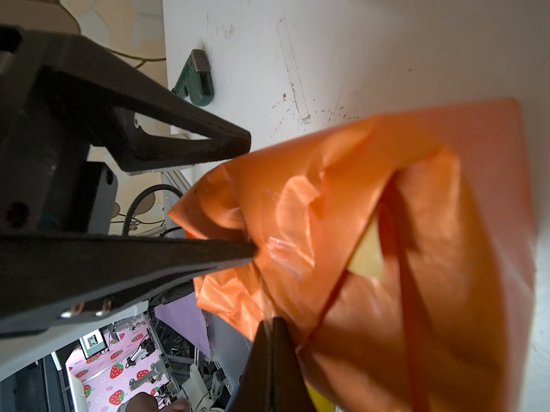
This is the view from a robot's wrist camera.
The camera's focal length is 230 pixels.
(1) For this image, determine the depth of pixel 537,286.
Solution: Maybe 0.134 metres.
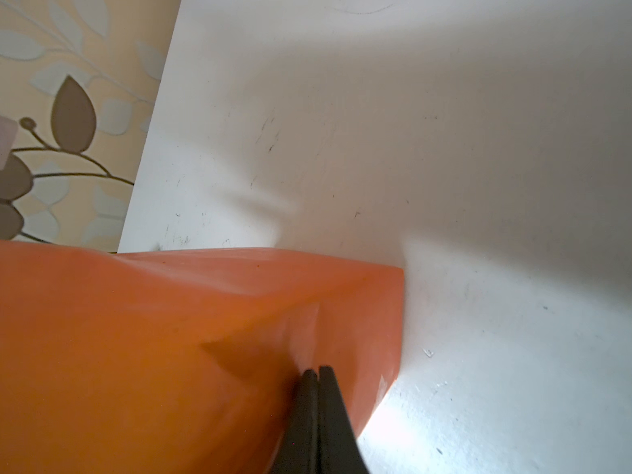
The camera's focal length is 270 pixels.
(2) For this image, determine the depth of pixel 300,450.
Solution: Maybe 0.063 metres.
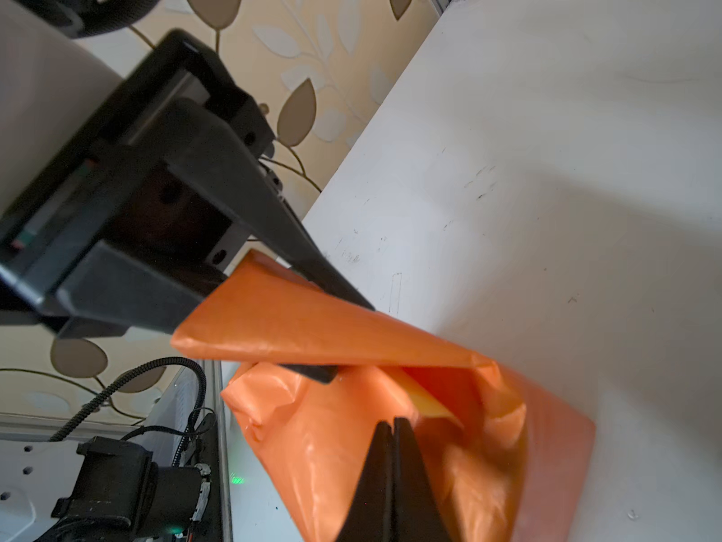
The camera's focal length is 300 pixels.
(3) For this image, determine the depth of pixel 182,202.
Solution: Maybe 0.112 metres.
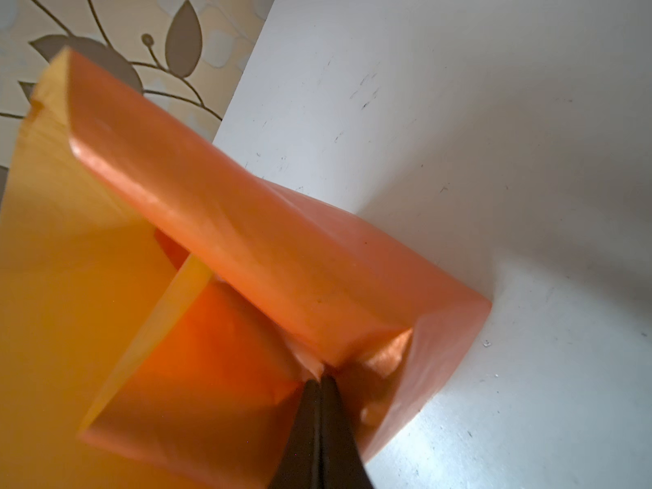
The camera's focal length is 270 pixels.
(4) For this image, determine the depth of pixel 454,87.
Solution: Maybe 0.228 metres.
